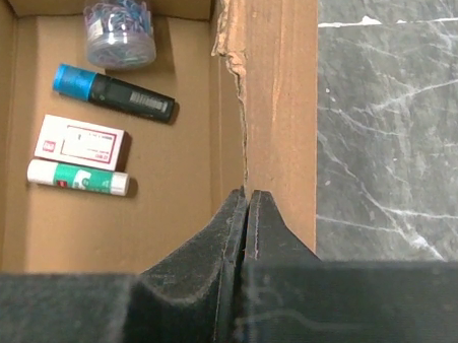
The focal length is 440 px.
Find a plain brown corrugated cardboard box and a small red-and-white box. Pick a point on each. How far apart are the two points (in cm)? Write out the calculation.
Plain brown corrugated cardboard box: pixel (31, 224), depth ≈ 38.0 cm
Small red-and-white box: pixel (79, 143), depth ≈ 38.9 cm
Gap across the image ≈ 8.0 cm
Depth gap = 38.9 − 38.0 = 0.9 cm
Total distance = √(gap across the image² + depth gap²) = √(8.0² + 0.9²) = 8.1 cm
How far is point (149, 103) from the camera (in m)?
0.396
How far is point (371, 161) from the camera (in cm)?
44.3
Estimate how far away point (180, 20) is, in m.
0.431
